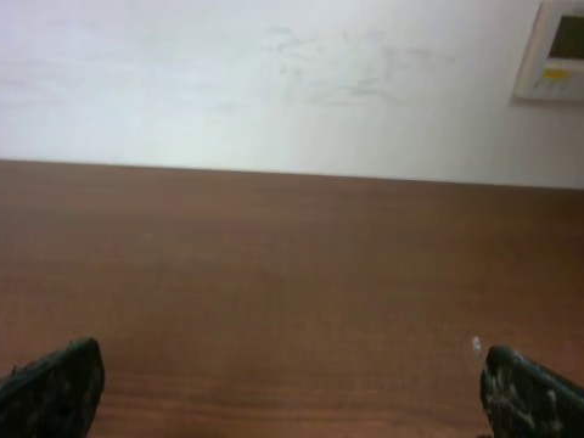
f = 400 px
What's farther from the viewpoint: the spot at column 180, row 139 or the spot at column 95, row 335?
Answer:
spot at column 180, row 139
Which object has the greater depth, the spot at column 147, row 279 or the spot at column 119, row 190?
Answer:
spot at column 119, row 190
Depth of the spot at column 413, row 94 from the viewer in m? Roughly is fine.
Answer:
0.57
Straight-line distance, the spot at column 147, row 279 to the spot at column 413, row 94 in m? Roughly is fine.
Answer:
0.44
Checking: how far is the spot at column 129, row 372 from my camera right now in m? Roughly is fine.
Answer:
0.29
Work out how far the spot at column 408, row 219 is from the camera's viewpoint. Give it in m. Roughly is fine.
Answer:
0.52
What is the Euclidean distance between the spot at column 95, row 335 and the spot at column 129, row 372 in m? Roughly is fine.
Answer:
0.05
